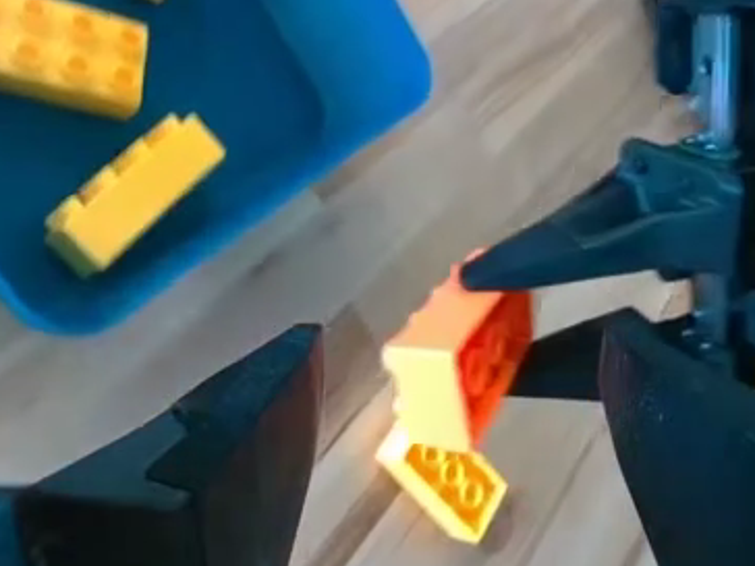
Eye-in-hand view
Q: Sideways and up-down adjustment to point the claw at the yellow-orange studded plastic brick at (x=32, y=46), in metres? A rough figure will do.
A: 0.14 meters to the left and 0.04 meters up
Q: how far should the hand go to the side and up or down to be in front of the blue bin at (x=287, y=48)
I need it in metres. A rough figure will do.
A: 0.07 meters to the left and 0.03 meters up
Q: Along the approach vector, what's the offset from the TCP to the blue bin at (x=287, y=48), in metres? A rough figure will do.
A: about 0.24 meters
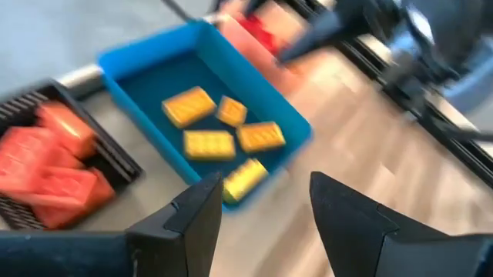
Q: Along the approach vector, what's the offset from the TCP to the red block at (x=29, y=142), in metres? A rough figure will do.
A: about 0.13 meters
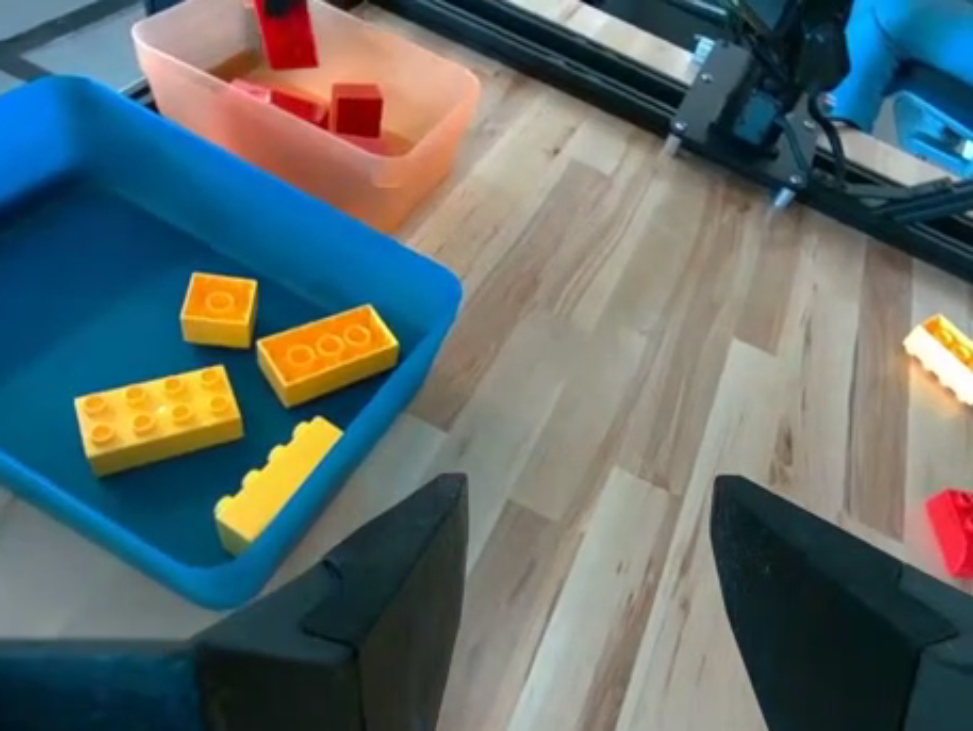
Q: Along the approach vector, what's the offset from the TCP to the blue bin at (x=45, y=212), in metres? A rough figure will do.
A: about 0.30 meters
